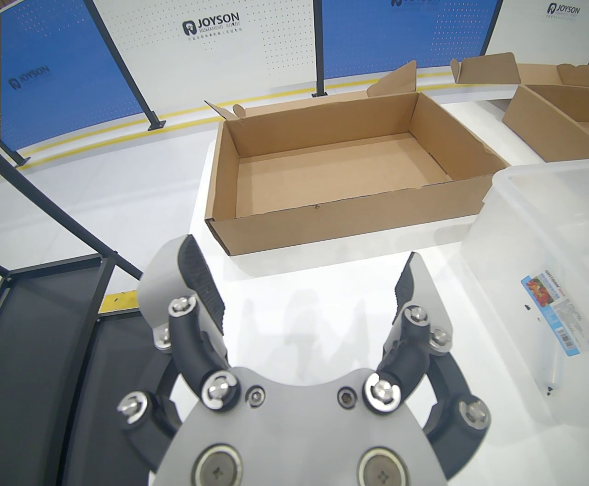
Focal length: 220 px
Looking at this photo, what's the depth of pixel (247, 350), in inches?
8 in
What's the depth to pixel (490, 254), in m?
0.19 m
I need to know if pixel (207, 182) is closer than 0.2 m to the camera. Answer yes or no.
no
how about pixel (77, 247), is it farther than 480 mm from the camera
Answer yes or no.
yes
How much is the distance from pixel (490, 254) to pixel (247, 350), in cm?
24 cm
